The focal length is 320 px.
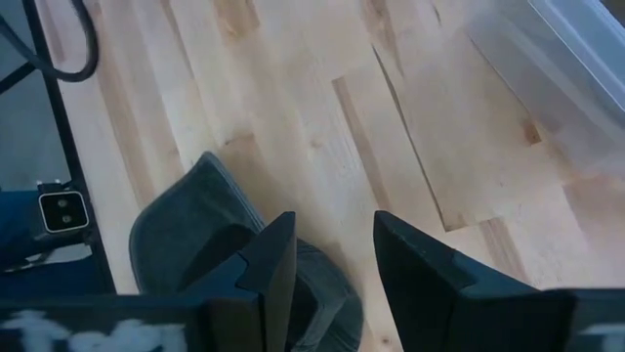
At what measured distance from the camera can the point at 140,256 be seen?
0.319m

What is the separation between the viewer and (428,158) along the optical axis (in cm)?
26.2

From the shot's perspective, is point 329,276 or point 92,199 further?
point 92,199

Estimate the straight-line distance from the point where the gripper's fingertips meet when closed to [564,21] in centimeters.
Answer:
10.7

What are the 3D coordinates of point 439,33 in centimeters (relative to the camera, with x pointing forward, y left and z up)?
(25.7, -10.5, 11.7)

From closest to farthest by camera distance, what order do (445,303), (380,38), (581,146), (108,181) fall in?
1. (445,303)
2. (581,146)
3. (380,38)
4. (108,181)

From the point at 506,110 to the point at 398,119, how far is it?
81 mm

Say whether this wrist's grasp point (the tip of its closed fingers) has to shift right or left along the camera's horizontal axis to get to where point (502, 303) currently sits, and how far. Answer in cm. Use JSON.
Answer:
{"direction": "right", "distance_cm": 1.8}

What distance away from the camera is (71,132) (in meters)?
0.386

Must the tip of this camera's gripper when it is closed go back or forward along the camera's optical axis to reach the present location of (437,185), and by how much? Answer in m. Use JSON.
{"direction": "forward", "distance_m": 0.151}

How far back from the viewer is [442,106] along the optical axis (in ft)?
0.846

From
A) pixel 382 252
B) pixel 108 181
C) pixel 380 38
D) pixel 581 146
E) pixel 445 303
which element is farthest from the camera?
pixel 108 181

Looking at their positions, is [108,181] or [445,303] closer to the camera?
[445,303]

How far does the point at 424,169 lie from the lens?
26.3 centimetres

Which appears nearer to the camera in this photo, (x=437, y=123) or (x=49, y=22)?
(x=437, y=123)

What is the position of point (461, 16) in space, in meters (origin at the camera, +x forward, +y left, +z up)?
(0.252, -0.120, 0.129)

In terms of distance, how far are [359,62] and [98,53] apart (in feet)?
1.029

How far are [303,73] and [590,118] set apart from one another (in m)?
0.226

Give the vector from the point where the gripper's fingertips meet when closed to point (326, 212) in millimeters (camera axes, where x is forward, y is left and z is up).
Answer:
(180, -3, -14)

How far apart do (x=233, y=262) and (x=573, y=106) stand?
0.890 feet

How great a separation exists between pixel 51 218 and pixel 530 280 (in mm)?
455

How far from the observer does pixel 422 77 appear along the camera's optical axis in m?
0.262

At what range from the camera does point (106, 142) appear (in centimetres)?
36.9

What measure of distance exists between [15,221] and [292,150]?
12.82 inches

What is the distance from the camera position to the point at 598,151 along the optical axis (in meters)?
0.225

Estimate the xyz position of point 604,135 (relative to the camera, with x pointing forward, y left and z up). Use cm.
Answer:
(22.4, -20.9, 3.0)

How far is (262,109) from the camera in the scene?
308 millimetres
